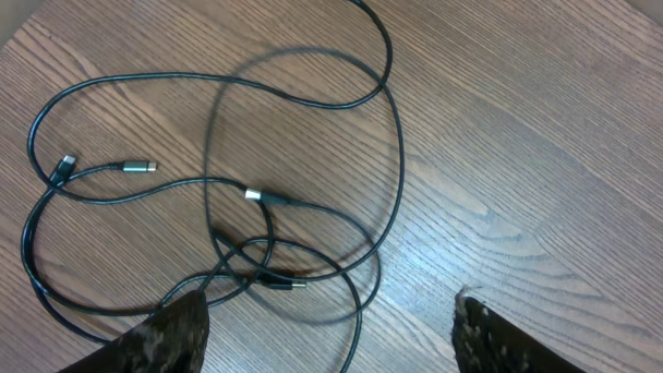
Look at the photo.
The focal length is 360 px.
What's the distance to the point at <203, 215> from the camera position in inches? Just the number.
13.1

What's the distance to the point at <607, 278> from the camera position in inches? Just the number.
12.8

What's the distance to the point at <485, 72> from the camera position in inches? Just the number.
13.6

What's the distance to the point at <207, 51> from the camera position in inches? Just the number.
13.7

What's the distance to the point at <60, 173> from the camera position in inches? Just the number.
13.1

What's the distance to the point at <94, 190> from the camera position in inches? Just the number.
13.2

The point at <485, 72> is how far from the point at <529, 175> in inches? Just the number.
4.3

